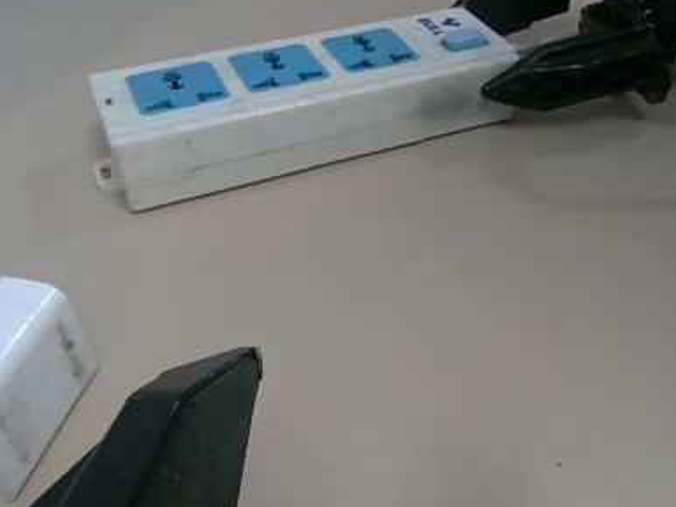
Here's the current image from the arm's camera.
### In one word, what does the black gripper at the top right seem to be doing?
Holding

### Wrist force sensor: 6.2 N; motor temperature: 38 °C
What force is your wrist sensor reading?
6.2 N

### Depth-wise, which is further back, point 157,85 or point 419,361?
point 157,85

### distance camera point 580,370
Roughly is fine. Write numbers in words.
twenty-one centimetres

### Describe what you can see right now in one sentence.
A white power strip with three blue sockets lies on a beige surface with a black gripper at its right end, while a white block and another dark gripper finger show at the lower left.

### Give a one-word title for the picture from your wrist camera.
Sockets

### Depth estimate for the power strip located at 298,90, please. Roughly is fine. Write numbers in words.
twenty-eight centimetres

